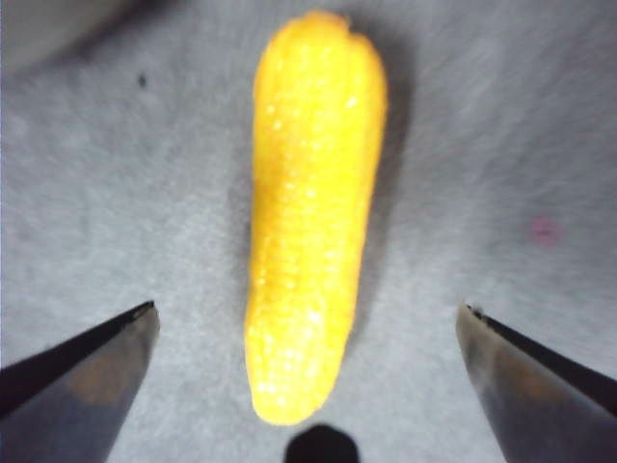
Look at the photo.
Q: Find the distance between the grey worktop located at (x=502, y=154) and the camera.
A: approx. 16.1 cm
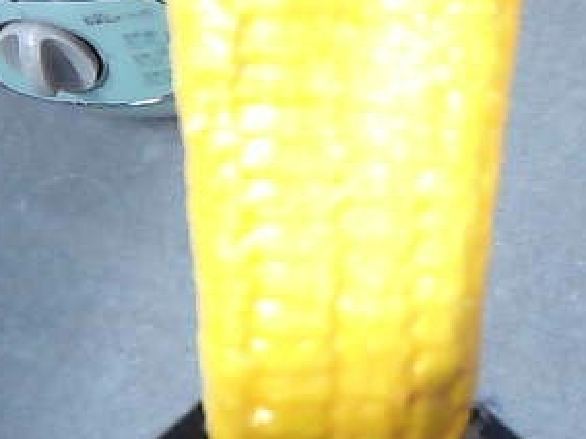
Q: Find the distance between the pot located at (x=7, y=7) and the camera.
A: approx. 35.5 cm
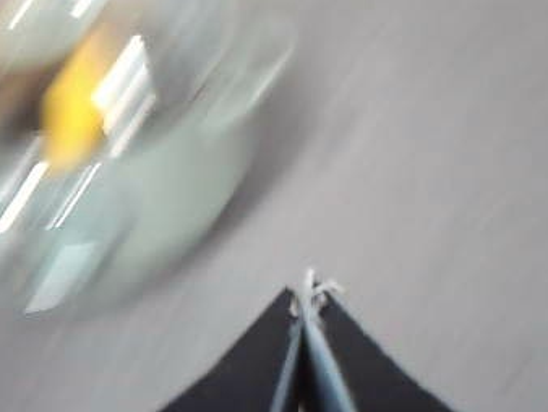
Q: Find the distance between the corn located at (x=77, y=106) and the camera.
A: approx. 56.5 cm
